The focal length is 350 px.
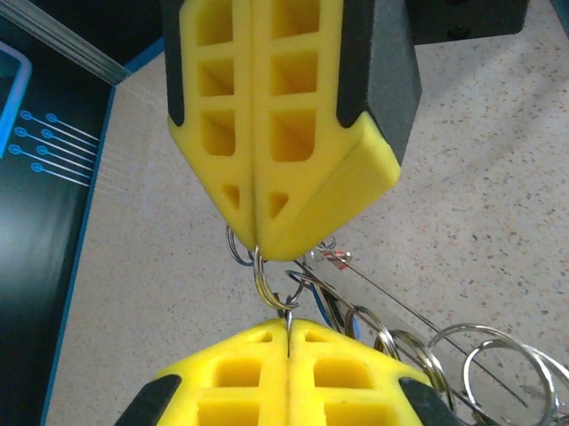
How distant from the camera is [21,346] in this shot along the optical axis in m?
0.539

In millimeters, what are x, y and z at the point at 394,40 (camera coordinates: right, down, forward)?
(22, -35, 70)

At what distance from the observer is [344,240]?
323 millimetres

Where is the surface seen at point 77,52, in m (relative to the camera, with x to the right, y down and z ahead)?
(-0.432, -0.335, 0.716)

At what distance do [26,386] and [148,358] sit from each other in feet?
0.894

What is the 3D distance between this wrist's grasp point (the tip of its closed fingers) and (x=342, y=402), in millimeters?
36

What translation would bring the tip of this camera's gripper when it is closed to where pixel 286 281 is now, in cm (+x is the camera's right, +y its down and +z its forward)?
(0.1, 3.5, 25.1)

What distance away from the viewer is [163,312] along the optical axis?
1.421ft

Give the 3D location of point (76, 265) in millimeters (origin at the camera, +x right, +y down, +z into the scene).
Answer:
(-376, 97, 622)

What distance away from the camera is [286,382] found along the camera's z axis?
0.062m

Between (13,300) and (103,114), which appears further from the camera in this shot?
(103,114)

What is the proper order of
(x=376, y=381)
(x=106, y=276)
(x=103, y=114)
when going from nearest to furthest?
(x=376, y=381), (x=106, y=276), (x=103, y=114)

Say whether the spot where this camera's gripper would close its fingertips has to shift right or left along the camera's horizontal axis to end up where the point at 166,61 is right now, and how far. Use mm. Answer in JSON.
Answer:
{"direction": "left", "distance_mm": 30}

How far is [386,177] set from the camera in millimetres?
78

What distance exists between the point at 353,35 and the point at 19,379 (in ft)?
2.268

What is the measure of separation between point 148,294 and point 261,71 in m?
0.452

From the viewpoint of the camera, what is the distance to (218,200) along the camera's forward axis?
8.2 cm

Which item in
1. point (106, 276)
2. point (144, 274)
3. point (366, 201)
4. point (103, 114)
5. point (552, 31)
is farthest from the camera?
point (103, 114)

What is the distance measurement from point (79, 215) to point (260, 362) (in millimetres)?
709

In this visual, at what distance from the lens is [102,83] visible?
0.771m

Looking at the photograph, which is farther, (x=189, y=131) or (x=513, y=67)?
(x=513, y=67)

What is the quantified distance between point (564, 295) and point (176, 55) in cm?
26.5

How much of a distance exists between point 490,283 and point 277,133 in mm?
237

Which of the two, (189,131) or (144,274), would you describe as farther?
(144,274)

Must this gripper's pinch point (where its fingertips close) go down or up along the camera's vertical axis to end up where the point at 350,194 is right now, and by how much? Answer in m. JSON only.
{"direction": "up", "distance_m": 0.038}

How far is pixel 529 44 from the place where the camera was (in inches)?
11.10

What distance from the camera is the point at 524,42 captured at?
0.935ft
